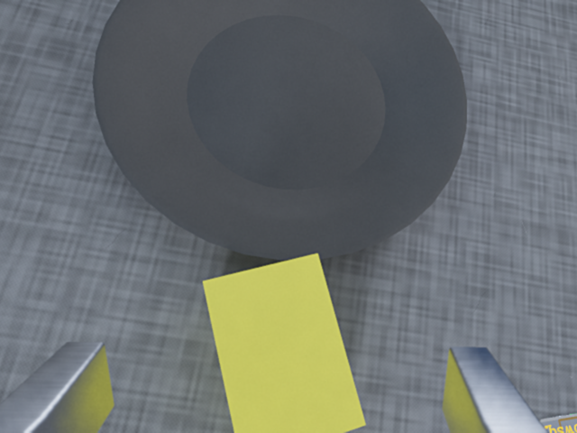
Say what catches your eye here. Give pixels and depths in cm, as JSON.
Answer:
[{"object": "plate", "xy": [282, 117], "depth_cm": 27.9}, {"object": "block", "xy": [282, 350], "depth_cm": 18.4}]

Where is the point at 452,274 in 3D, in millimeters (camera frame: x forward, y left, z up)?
(263, -97, -35)

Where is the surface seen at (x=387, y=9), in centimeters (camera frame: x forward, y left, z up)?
(29.7, -6.6, 13.7)

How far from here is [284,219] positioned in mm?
250

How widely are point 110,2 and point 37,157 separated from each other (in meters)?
0.111

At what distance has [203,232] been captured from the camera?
0.761 feet

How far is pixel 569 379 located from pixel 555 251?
76mm

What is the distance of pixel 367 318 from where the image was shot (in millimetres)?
250

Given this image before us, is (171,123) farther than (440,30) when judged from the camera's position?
No

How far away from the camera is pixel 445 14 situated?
12.70 inches

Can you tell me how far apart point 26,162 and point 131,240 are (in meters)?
0.072

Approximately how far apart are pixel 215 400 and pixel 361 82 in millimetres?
207

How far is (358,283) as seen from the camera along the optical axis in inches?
10.08

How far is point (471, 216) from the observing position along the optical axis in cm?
27.6

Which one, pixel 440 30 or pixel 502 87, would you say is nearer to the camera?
pixel 440 30

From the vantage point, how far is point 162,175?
24.6 centimetres

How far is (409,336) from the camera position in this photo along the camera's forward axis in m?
0.250
